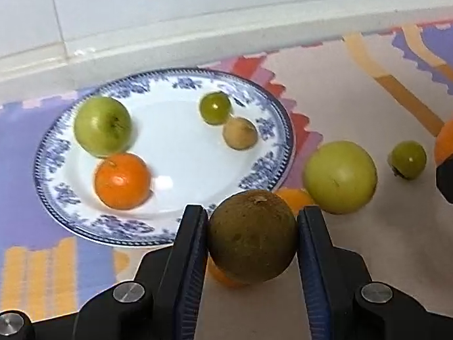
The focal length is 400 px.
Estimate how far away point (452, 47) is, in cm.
47.3
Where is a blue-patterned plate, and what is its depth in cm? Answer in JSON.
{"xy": [59, 189], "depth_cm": 28.4}
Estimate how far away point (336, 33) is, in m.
0.46
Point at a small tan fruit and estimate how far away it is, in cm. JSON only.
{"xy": [240, 133], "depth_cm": 32.0}
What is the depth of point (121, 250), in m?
0.25
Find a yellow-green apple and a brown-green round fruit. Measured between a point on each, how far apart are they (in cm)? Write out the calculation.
Yellow-green apple: at (339, 175), depth ≈ 25.5 cm
Brown-green round fruit: at (251, 234), depth ≈ 10.8 cm
Difference across the image ≈ 5.7 cm
Depth difference = 25.5 - 10.8 = 14.7 cm
Straight-line distance = sqrt(difference across the image^2 + depth difference^2) = sqrt(5.7^2 + 14.7^2) = 15.8 cm
